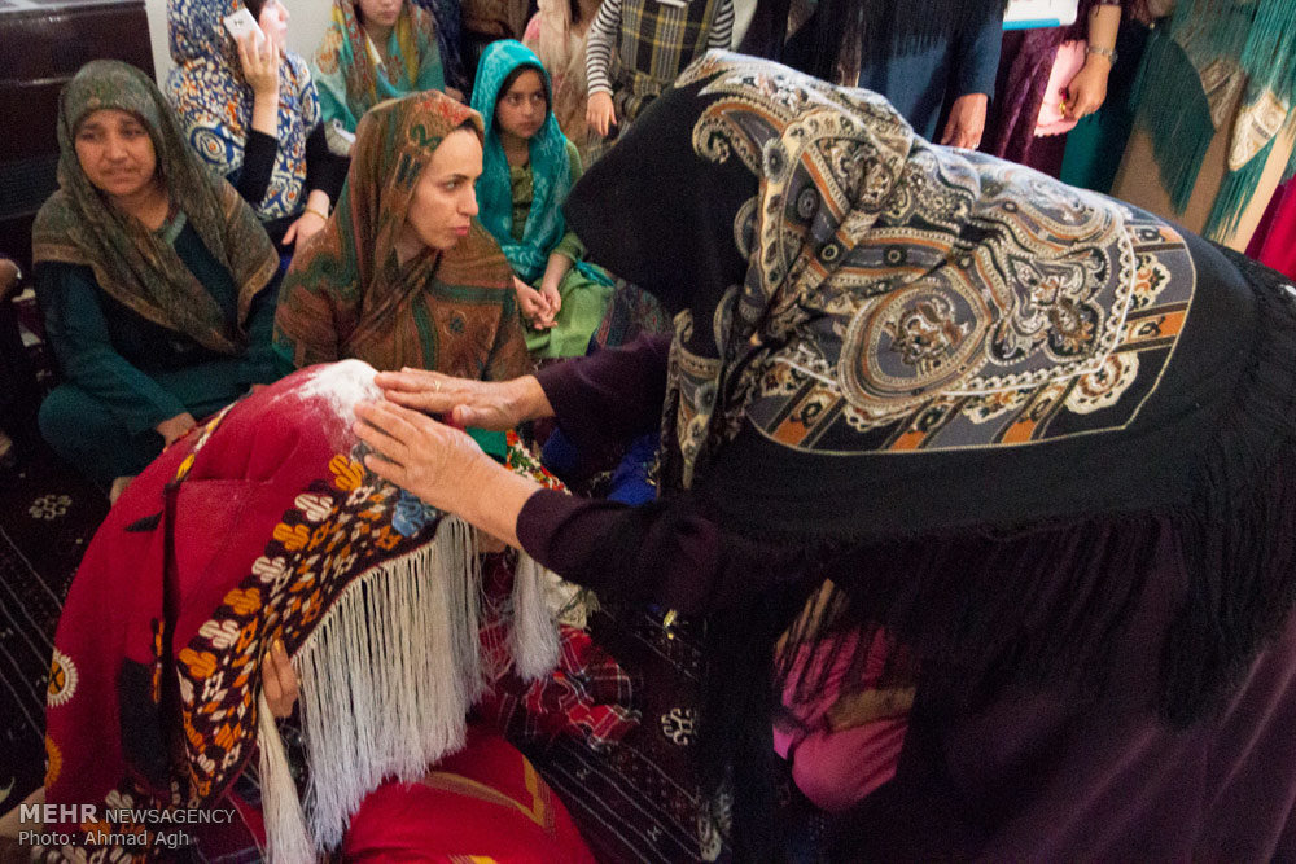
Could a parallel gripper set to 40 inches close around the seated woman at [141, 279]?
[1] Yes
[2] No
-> [1] Yes
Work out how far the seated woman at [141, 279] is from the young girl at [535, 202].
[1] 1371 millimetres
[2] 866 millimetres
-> [2] 866 millimetres
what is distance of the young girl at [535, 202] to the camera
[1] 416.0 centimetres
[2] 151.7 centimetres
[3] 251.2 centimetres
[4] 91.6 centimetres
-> [3] 251.2 centimetres
